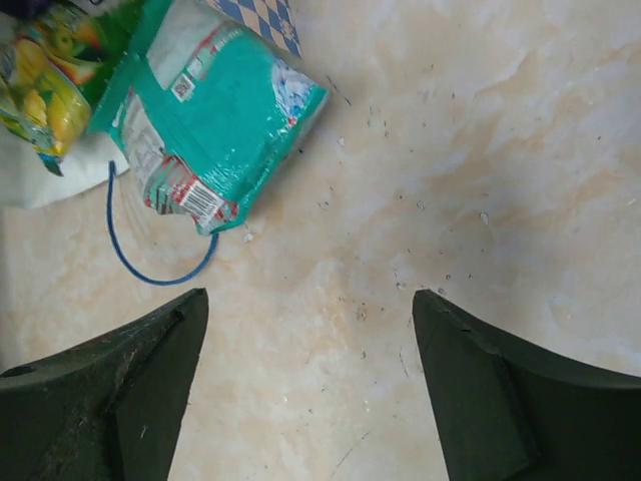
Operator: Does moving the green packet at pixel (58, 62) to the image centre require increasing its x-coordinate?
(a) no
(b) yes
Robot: (b)
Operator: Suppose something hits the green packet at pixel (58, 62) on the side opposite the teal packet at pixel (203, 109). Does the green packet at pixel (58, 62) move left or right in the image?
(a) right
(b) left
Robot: (a)
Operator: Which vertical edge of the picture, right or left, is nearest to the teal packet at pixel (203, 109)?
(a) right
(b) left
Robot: (b)
